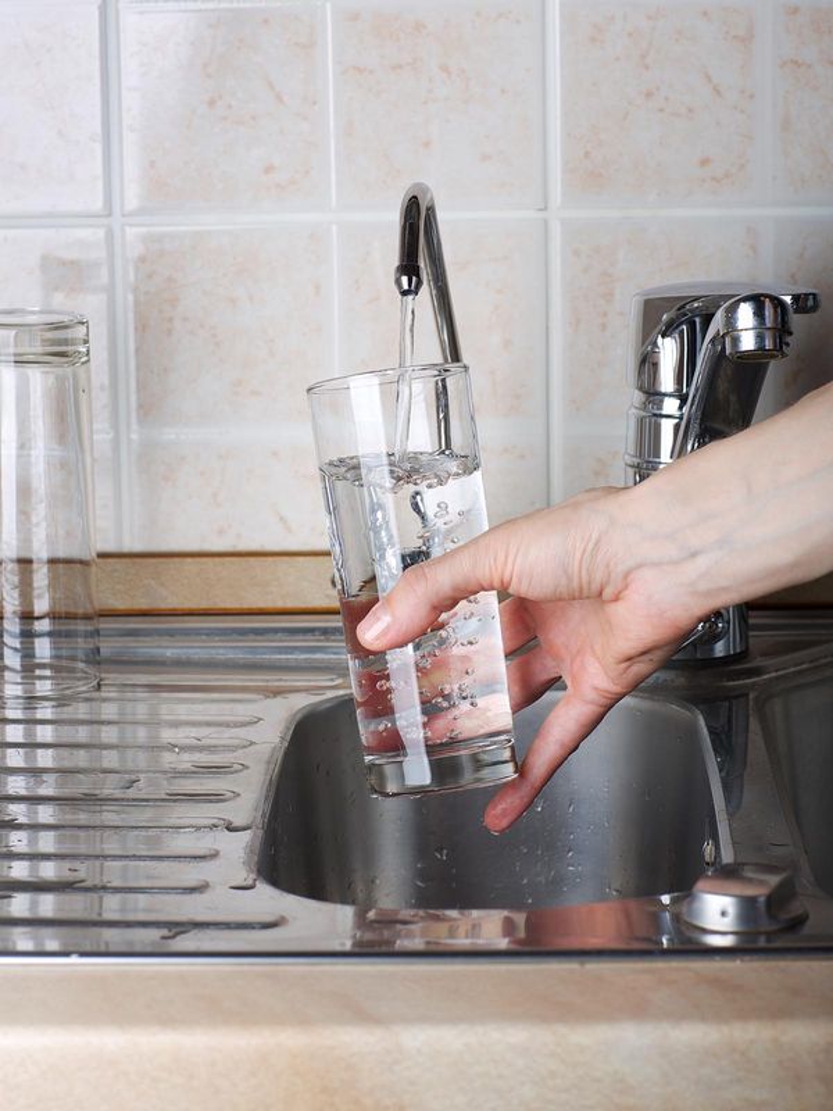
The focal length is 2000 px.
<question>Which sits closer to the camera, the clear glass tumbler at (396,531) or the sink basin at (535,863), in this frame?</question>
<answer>clear glass tumbler</answer>
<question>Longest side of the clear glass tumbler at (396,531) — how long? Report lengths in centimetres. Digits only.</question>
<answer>14.8</answer>
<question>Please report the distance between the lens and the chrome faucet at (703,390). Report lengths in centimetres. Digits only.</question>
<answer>84.4</answer>
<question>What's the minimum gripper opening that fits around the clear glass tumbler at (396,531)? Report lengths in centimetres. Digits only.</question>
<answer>5.4</answer>
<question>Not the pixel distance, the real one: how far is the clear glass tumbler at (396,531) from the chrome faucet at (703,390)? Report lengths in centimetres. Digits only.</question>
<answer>20.2</answer>
